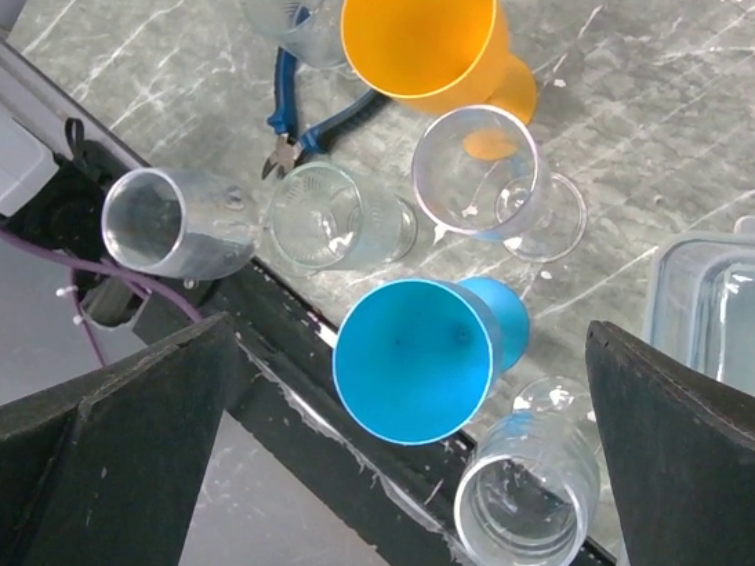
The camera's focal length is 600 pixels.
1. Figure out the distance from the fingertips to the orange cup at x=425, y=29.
About 266 mm from the orange cup at x=425, y=29.
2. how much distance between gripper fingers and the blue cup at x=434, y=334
About 241 mm straight-line.
